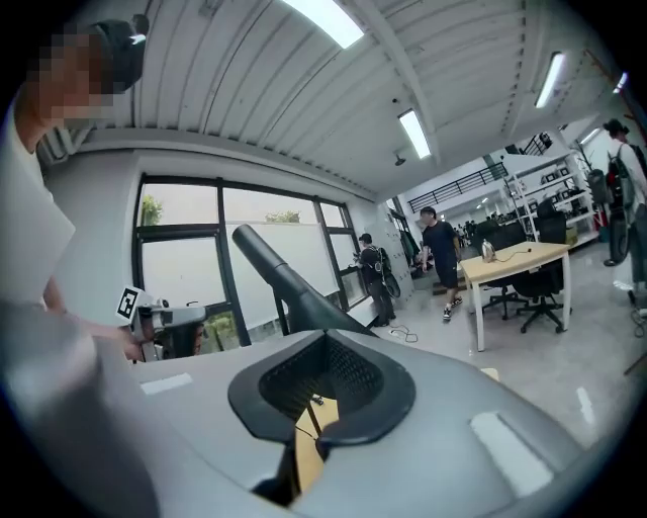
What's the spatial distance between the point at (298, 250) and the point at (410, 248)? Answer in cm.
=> 314 cm.
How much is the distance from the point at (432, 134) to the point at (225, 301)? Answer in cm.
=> 365 cm.
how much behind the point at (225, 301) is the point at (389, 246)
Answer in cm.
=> 142 cm.
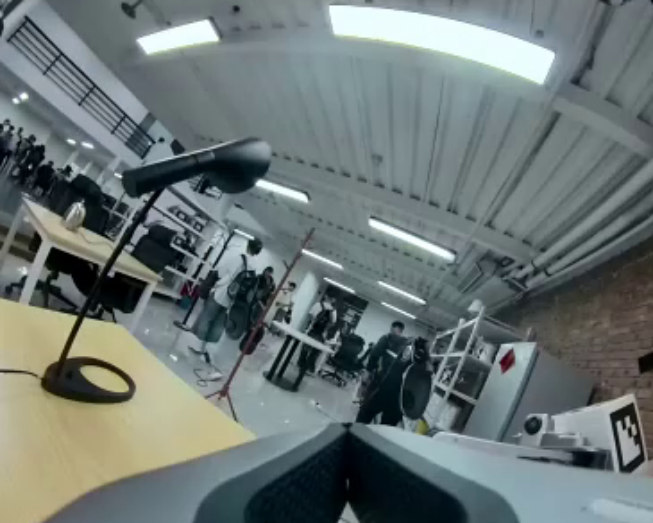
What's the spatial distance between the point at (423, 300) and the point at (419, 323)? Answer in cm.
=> 74 cm.
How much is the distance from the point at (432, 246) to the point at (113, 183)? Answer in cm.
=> 912 cm.
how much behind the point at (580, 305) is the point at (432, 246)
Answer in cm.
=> 141 cm.
